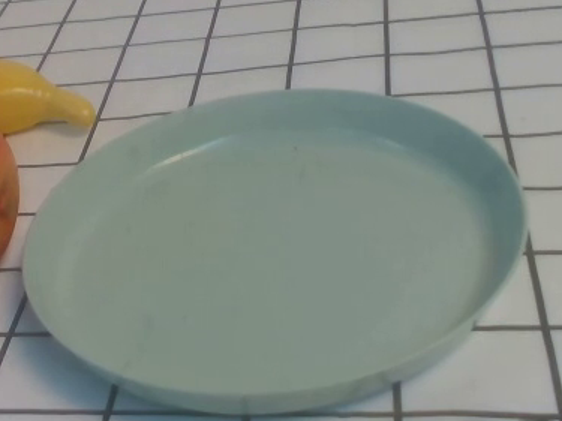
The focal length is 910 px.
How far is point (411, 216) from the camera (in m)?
0.364
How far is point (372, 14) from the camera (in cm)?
51.4
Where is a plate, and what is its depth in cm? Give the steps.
Pixel: (279, 252)
Edges: (25, 288), (525, 216)
Apparent span = √((525 - 25)² + (288 - 216)²) = 505 px
Real span ≈ 18.9 cm
Depth = focal length · real span / apparent span = 910 · 18.9 / 505 = 34.1 cm
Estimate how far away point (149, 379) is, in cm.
30.2
